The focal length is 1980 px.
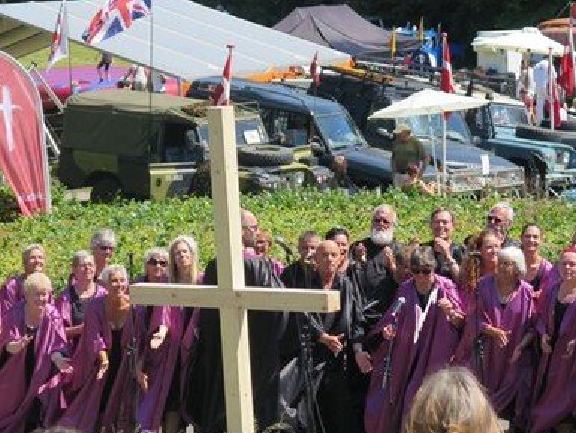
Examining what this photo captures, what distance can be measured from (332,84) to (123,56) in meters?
4.39

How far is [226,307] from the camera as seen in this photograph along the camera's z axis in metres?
9.32

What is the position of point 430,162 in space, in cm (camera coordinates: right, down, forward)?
(195, -74, 2727)

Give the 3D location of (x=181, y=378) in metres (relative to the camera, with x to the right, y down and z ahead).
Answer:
(-0.70, 1.06, 12.99)

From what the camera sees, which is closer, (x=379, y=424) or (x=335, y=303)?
(x=335, y=303)

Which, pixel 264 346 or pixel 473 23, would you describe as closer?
pixel 264 346

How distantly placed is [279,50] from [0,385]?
19.5 metres

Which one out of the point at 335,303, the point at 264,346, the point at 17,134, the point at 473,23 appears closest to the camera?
the point at 335,303

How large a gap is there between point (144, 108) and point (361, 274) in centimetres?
1273

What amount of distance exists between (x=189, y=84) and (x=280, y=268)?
22.9m

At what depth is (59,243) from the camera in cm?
1697

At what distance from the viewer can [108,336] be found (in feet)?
42.7

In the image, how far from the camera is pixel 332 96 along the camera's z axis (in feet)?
102

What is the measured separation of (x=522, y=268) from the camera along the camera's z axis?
12.5 m

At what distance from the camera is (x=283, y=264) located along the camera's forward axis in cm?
1417

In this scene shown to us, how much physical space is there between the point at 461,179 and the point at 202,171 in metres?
3.82

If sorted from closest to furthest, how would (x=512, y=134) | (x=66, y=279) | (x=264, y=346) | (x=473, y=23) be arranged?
(x=264, y=346) → (x=66, y=279) → (x=512, y=134) → (x=473, y=23)

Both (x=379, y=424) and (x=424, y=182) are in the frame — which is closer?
(x=379, y=424)

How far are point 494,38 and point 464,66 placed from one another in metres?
11.9

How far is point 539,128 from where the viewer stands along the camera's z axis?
32.0m

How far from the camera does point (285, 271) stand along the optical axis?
13.1 meters

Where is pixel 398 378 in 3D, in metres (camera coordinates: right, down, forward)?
(0.72, 1.05, 12.95)

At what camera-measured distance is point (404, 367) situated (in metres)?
13.0
